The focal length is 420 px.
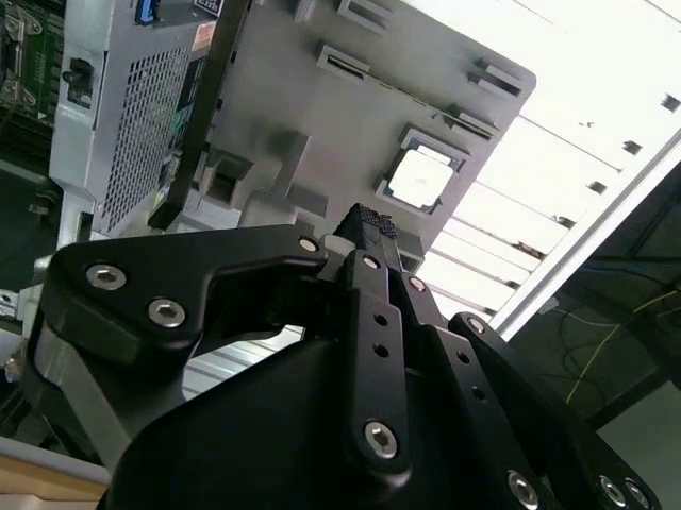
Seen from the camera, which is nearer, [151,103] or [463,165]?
[151,103]

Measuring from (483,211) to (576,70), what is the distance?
0.131m

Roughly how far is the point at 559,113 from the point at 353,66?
17.3 centimetres

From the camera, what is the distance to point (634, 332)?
140.2 centimetres

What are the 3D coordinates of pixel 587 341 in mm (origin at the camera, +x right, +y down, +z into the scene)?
(906, 327, 1520)

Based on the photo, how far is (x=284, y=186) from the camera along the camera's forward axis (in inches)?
10.27

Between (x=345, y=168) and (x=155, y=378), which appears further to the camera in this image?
(x=345, y=168)

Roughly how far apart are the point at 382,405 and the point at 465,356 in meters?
0.036

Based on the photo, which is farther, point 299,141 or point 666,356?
point 666,356

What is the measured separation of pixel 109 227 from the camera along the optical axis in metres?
0.262

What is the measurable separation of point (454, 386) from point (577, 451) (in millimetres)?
31

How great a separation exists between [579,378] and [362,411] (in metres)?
1.878

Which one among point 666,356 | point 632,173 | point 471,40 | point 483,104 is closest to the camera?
point 471,40

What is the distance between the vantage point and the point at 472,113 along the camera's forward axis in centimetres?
33.1

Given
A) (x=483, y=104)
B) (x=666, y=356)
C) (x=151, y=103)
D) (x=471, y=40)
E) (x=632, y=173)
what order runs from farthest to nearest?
(x=666, y=356), (x=632, y=173), (x=483, y=104), (x=471, y=40), (x=151, y=103)

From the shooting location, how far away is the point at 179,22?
9.19 inches

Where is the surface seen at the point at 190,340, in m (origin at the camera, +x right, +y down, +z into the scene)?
(-0.025, 0.015, 0.071)

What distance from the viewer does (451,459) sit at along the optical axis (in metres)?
0.075

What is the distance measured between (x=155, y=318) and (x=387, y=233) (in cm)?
10.5

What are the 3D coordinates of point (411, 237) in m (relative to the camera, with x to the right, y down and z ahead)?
(0.065, -0.013, 0.383)

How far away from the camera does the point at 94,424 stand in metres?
0.068

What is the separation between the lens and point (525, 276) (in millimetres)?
421

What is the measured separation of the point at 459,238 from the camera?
1.316ft
